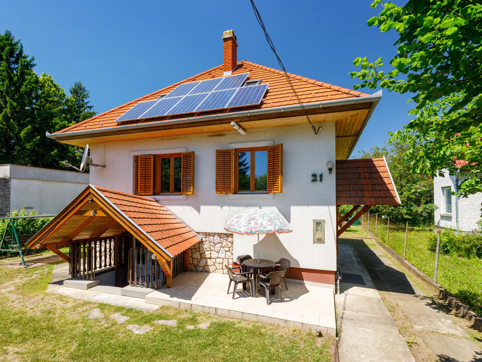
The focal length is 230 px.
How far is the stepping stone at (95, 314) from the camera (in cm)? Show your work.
Edges: (87, 317), (103, 315)
Physical span ≈ 37.3 cm
Span in pixels = √((103 − 87)² + (317 − 315)²) = 16 px
Depth = focal length × physical span ÷ span in pixels = 230 × 37.3 ÷ 16 = 536.2 cm
